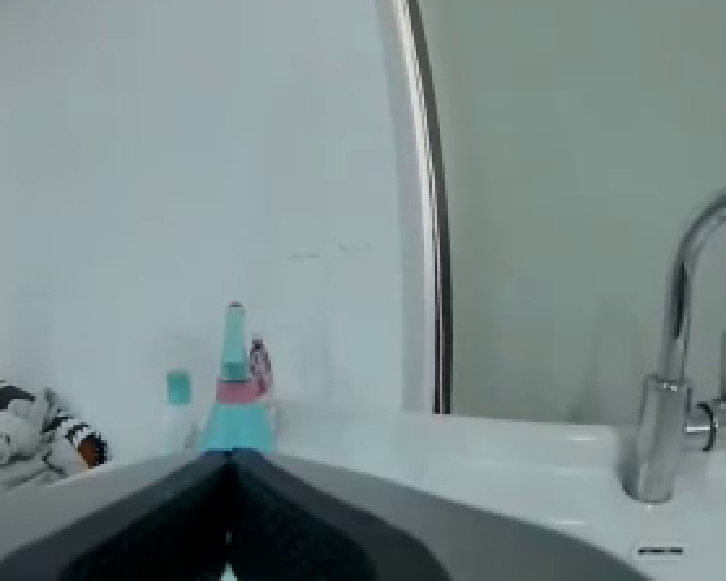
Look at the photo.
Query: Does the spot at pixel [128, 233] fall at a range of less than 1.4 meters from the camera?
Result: Yes.
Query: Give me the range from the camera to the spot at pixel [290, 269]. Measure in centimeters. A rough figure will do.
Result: 53 centimeters.
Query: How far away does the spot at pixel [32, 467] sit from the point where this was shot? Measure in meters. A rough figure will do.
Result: 0.55 meters.
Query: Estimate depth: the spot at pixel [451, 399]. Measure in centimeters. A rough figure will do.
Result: 64 centimeters.
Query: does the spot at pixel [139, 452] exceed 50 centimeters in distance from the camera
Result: Yes.
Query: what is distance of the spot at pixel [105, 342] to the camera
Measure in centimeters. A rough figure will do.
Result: 70 centimeters.
